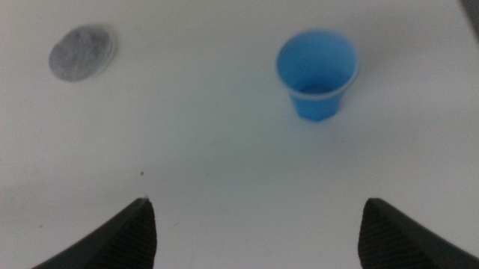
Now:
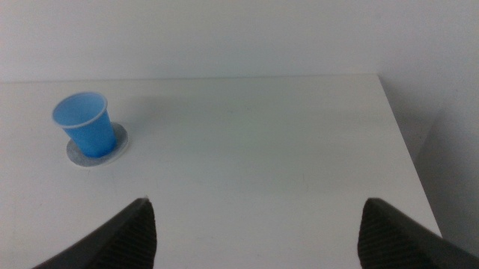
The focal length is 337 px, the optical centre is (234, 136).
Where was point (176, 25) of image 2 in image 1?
out of view
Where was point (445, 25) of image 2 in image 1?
out of view
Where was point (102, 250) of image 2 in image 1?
on the gripper
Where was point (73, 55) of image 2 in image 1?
out of view
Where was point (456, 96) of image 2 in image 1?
out of view
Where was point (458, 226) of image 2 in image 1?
out of view
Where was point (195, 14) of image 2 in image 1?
out of view
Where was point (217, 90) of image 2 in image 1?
out of view
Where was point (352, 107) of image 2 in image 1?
out of view
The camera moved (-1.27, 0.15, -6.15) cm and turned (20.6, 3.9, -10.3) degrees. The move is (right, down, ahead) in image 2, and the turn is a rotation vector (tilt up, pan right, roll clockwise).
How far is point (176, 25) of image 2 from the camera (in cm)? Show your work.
Match in image 1: out of view, so can't triangulate
Depth ≈ 55.2 cm
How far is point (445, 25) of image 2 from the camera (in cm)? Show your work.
Match in image 1: out of view, so can't triangulate
Depth ≈ 53.7 cm
